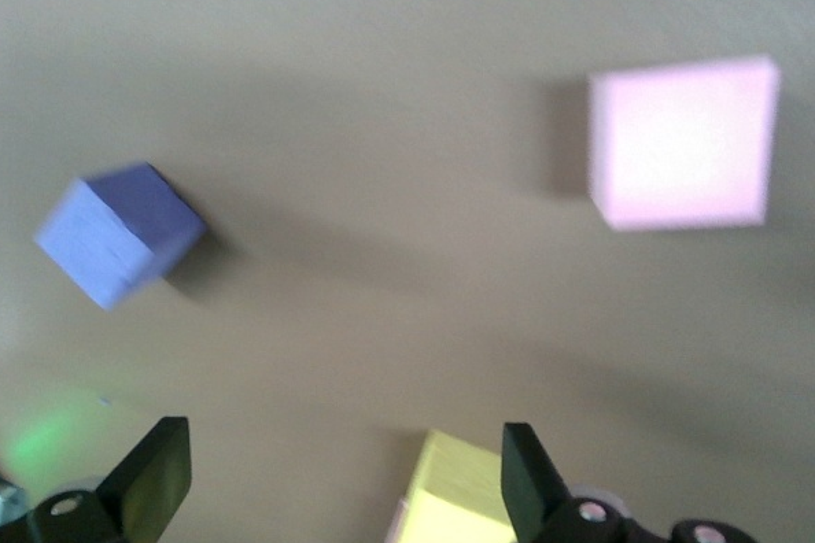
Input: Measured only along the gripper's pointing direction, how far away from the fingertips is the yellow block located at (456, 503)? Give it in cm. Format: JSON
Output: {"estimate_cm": 13.3}
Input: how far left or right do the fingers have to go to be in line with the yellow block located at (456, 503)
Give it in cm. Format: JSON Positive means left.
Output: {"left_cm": -5.4}
